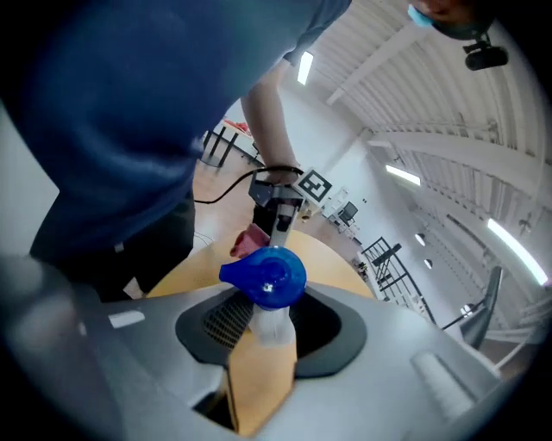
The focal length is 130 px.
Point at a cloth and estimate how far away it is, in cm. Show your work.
Location: (251, 239)
Opposite edges: (235, 257), (263, 230)
Apparent size = sqrt((263 - 235)^2 + (257 - 230)^2) = 39 px
Real size: about 7.0 cm
Depth = focal length * real size / apparent size = 130 * 7.0 / 39 = 23.3 cm
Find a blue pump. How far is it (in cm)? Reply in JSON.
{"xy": [265, 276], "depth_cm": 7.5}
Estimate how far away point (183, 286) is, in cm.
17.1
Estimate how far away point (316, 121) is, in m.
3.132
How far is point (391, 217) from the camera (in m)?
3.956
